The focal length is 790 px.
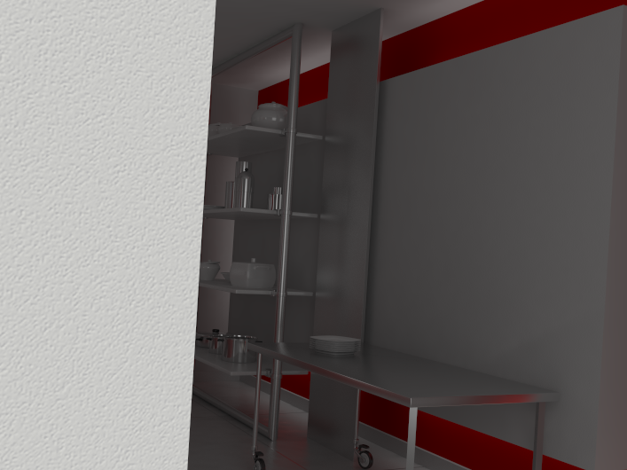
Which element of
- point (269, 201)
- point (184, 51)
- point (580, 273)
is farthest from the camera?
point (269, 201)

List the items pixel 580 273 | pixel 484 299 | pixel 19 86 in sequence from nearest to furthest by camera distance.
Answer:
pixel 19 86 < pixel 580 273 < pixel 484 299

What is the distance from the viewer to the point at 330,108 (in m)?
5.00

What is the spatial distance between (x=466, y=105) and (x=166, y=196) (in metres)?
3.25

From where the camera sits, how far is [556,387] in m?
3.19

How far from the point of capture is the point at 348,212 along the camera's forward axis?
4.71 metres

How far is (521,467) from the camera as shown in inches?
148

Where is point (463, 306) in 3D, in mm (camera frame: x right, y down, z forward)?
(722, 344, 3771)

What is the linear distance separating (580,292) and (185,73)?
2633 millimetres

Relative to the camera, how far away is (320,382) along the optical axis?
4875 millimetres

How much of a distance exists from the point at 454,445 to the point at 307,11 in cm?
263

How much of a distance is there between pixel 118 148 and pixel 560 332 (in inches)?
108

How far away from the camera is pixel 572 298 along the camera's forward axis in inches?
124

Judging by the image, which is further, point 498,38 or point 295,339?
point 295,339

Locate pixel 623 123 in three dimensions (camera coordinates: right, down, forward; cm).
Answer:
(120, -43, 303)

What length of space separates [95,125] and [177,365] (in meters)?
0.25

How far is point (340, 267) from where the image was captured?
4.74 meters

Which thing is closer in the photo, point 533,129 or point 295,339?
point 533,129

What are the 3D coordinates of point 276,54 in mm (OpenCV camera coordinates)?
(-269, -1308, 5749)

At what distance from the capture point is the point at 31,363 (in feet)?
2.40

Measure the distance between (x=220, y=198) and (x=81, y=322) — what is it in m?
6.22

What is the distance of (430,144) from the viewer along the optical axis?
4108 mm

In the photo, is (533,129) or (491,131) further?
(491,131)
